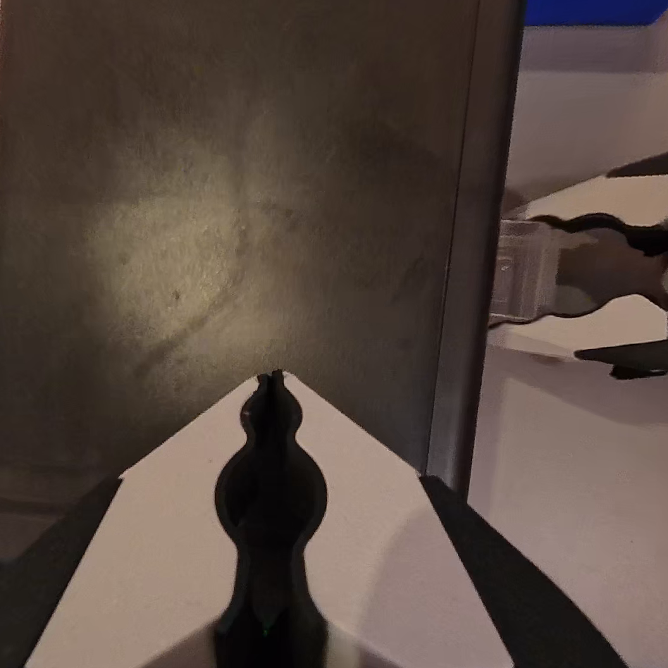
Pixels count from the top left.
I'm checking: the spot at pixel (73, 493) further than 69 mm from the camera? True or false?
True.

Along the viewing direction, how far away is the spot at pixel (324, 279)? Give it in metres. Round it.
That's 0.16 m.

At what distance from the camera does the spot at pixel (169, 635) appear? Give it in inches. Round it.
Approximately 2 in.

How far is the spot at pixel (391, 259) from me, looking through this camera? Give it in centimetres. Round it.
The camera is 16 cm from the spot at pixel (391, 259).

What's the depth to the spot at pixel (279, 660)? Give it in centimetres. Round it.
About 13 cm.

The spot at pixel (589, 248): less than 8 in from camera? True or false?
False.

